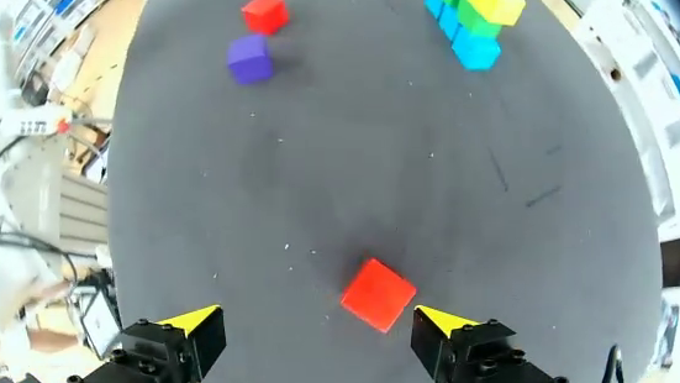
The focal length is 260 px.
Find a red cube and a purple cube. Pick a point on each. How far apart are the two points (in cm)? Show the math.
Red cube: at (378, 294), depth ≈ 13.1 cm
Purple cube: at (249, 61), depth ≈ 16.9 cm
Offset in the image plane ≈ 18.3 cm
Depth offset = 16.9 - 13.1 = 3.8 cm
Total distance = √(offset in the image plane² + depth offset²) = √(18.3² + 3.8²) = 18.7 cm
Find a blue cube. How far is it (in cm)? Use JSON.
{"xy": [476, 53], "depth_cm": 16.4}
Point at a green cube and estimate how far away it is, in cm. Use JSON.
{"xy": [469, 16], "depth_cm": 14.5}
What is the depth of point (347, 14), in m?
0.204
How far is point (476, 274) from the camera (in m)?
0.156
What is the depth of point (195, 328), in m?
0.077
